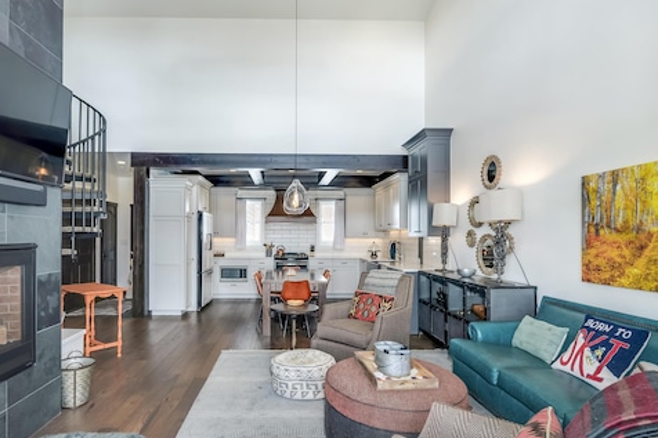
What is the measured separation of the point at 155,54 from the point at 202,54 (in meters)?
0.74

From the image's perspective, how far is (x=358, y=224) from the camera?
25.5 ft

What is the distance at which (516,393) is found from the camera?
7.39 feet

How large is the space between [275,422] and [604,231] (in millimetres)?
2718

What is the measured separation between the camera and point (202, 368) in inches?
129

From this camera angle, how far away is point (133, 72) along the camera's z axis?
537 cm

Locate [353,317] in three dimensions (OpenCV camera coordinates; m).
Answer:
(0.23, 1.05, 3.69)

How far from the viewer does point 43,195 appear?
2111mm

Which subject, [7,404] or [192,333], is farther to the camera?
[192,333]

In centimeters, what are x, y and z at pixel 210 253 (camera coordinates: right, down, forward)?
(-238, 70, 666)

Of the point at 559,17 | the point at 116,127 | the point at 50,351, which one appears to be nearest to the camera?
the point at 50,351

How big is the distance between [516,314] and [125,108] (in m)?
5.95

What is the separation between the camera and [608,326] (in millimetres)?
2386

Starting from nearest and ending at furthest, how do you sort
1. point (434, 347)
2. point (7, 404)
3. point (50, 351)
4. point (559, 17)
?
1. point (7, 404)
2. point (50, 351)
3. point (559, 17)
4. point (434, 347)

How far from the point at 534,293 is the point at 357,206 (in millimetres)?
4683

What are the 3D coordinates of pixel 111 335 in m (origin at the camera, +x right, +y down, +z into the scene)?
(-2.88, 1.53, 4.21)

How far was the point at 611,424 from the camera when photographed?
3.24 ft

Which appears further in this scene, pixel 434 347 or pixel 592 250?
pixel 434 347

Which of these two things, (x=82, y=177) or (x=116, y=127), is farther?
(x=116, y=127)

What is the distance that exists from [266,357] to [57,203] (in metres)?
2.42

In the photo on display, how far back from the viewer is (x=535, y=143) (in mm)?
3501

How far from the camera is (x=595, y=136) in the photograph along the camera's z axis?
9.51 ft

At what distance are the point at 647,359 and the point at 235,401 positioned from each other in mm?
2626
